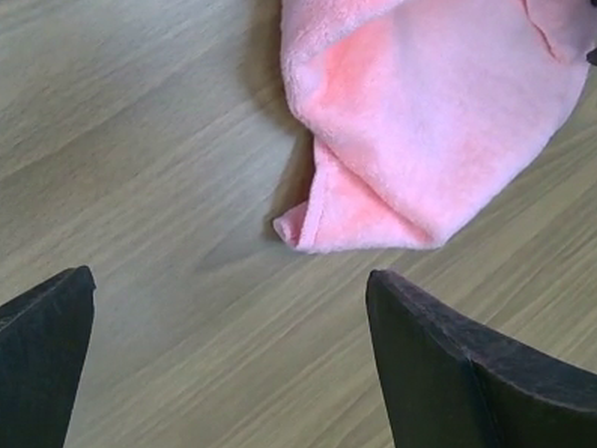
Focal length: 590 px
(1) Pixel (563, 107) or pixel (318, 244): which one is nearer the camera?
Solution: Pixel (318, 244)
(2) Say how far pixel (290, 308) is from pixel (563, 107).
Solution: Roughly 19.1 cm
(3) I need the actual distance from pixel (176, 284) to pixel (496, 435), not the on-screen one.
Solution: Roughly 20.6 cm
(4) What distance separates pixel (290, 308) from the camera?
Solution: Roughly 29.6 cm
